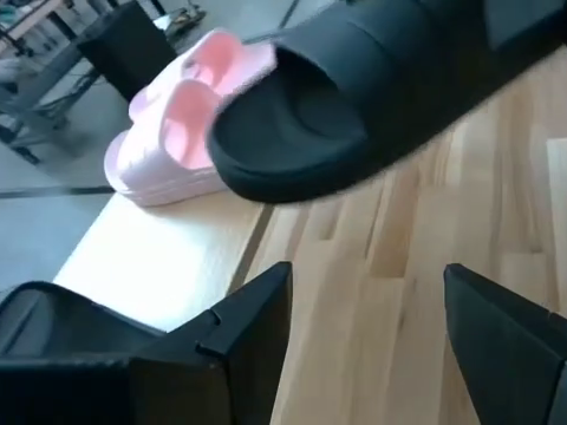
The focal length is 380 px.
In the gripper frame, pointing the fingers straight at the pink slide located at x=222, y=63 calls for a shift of 5.0 in left and 2.7 in up.
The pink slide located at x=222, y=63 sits 13.5 in from the gripper's fingertips.
